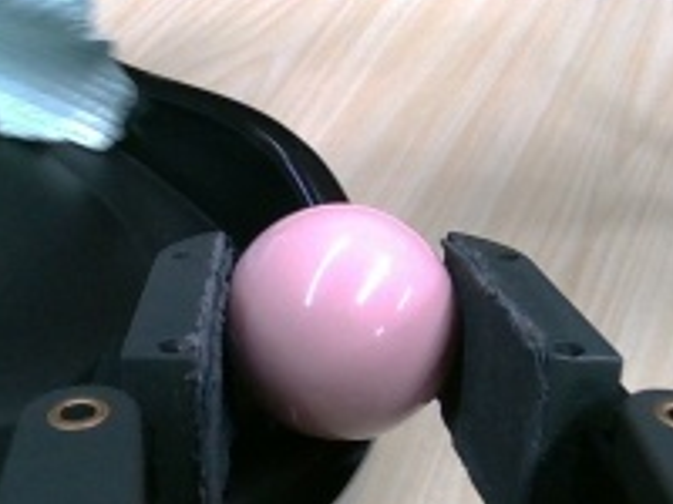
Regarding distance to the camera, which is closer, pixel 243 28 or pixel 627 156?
pixel 627 156

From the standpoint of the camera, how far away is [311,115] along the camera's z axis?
334 millimetres

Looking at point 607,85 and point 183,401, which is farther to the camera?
point 607,85

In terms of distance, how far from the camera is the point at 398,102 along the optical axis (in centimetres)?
34.7

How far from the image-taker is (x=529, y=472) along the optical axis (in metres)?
0.077

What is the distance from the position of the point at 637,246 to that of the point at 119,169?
20.7 cm

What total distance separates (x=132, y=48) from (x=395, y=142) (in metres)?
0.142

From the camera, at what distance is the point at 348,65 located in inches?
14.28

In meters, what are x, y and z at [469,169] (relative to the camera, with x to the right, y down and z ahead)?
(0.056, -0.035, 0.320)

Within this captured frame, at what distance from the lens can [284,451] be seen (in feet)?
0.316

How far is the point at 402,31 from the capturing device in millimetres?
386

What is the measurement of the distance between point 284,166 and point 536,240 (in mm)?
157

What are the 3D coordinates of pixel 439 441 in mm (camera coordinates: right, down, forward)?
(32, 60, 234)

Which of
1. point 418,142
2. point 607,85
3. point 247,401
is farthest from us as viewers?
point 607,85

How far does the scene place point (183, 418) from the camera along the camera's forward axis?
0.072 m

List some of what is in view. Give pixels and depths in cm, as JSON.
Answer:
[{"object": "pink ball", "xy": [341, 324], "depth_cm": 8.7}]

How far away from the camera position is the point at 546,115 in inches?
13.81

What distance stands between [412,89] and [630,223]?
0.117m
